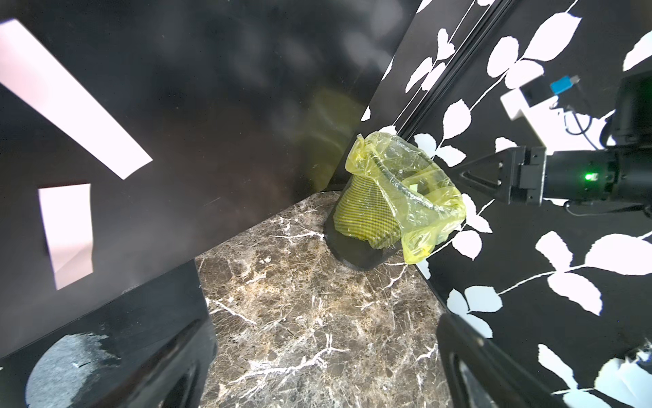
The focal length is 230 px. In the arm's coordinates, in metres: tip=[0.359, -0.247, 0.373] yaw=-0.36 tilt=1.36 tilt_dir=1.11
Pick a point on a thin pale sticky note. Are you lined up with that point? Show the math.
Thin pale sticky note: pixel (71, 105)
Spot straight below the gripper: below the picture
Error right in the picture ≈ -0.132 m
Error up in the picture ≈ 0.066 m
Picture right, in the arm's axes = (cos(yaw), sin(yaw)) = (cos(-0.36), sin(-0.36)) = (0.936, -0.352)
Picture up, in the arm's axes = (-sin(yaw), cos(yaw)) = (0.352, 0.936)
Move = error right * picture right + error up * picture up = -0.132 * (0.936, -0.352) + 0.066 * (0.352, 0.936) = (-0.100, 0.108) m
New position = tip + move = (0.359, -0.247) + (-0.100, 0.108) = (0.259, -0.139) m
Length of the move = sqrt((-0.100)^2 + 0.108^2) = 0.147 m
Lined up (within 0.02 m)? 0.147 >= 0.02, so no
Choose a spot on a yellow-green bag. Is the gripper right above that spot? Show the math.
Yellow-green bag: pixel (401, 200)
Spot straight below the gripper: below the picture
Error right in the picture ≈ 0.210 m
Error up in the picture ≈ 0.281 m
Picture right, in the arm's axes = (cos(yaw), sin(yaw)) = (cos(-0.36), sin(-0.36)) = (0.936, -0.352)
Picture up, in the arm's axes = (-sin(yaw), cos(yaw)) = (0.352, 0.936)
Move = error right * picture right + error up * picture up = 0.210 * (0.936, -0.352) + 0.281 * (0.352, 0.936) = (0.295, 0.189) m
New position = tip + move = (0.359, -0.247) + (0.295, 0.189) = (0.654, -0.058) m
Length of the move = sqrt(0.295^2 + 0.189^2) = 0.350 m
Lined up (within 0.02 m)? 0.350 >= 0.02, so no
